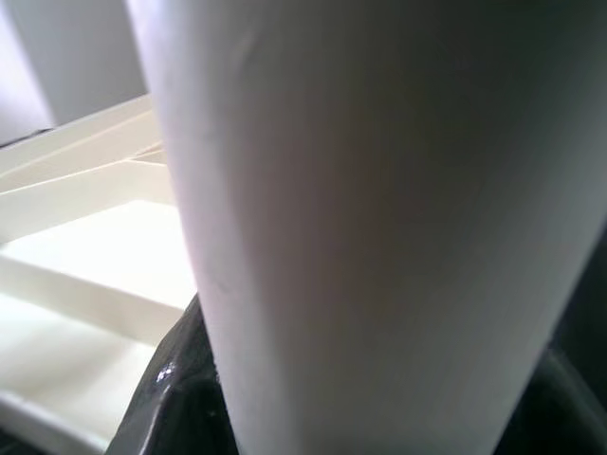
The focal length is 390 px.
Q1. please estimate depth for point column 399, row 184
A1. Roughly 4.3 cm from the viewpoint.

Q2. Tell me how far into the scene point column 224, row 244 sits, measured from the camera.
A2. Somewhere near 5.2 cm.

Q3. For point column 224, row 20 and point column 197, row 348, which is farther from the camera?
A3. Point column 197, row 348, I'd say.

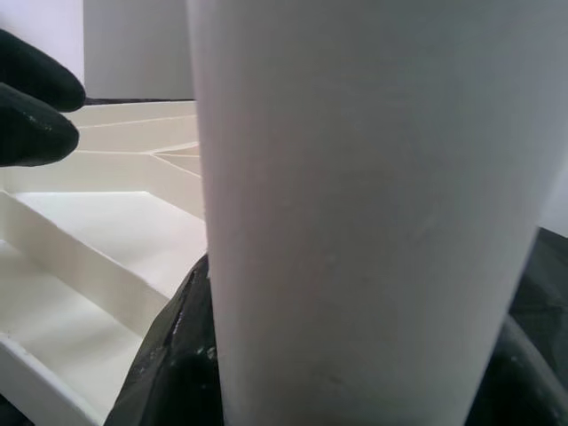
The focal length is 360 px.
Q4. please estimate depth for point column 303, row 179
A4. Roughly 4.7 cm from the viewpoint.

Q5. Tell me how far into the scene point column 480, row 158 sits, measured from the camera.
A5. Somewhere near 4.6 cm.

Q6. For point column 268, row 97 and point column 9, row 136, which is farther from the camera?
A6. Point column 9, row 136, I'd say.

